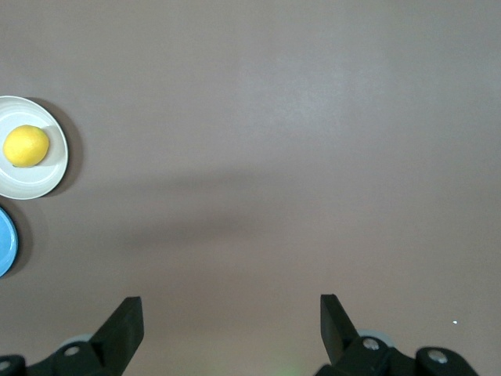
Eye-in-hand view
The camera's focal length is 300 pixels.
Operator: The lemon: how wide?
a) 0.083 meters
b) 0.142 meters
Robot: a
Operator: Can you estimate how far the plate located at (25, 183) is from the lemon located at (27, 144)?
a) 0.164 meters
b) 0.248 meters
c) 0.108 meters
Robot: c
